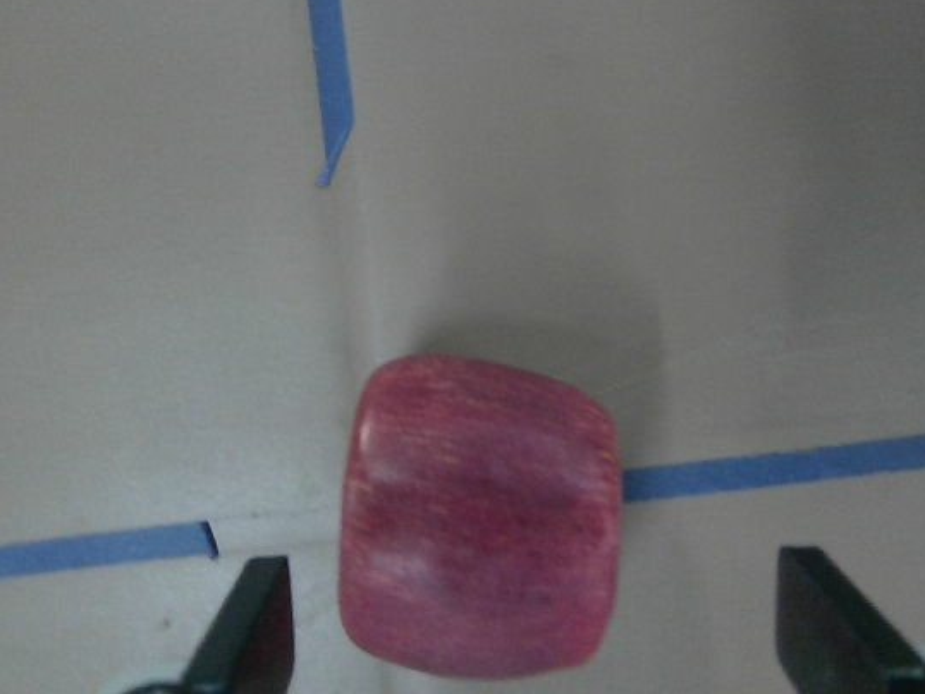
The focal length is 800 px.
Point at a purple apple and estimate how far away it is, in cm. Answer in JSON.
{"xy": [478, 548], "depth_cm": 18.4}
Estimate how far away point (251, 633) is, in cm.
12.0
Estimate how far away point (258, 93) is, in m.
0.24
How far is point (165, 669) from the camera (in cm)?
24.1
